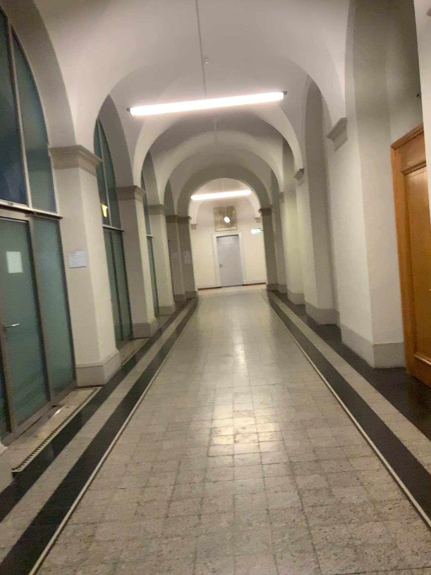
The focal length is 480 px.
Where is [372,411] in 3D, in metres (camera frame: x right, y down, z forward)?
(1.39, 1.14, 4.20)

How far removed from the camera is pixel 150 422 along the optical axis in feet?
14.5

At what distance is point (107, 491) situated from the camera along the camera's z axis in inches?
126

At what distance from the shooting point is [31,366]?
192 inches

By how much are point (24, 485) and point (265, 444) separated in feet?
5.83

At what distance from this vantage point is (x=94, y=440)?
4.14 metres

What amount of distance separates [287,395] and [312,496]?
1978 mm

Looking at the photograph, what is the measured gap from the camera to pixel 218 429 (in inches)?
162

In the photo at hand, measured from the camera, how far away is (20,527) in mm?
2859

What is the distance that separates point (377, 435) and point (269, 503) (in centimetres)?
124

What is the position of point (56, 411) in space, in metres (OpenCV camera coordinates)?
(-1.62, 1.32, 4.89)

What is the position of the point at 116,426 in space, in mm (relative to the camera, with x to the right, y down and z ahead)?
(-898, 1335, 4398)

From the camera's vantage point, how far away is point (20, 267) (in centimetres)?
487

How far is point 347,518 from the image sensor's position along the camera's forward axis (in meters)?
2.62

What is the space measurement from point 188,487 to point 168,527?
0.45 m

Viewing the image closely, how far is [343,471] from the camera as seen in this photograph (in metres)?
3.16
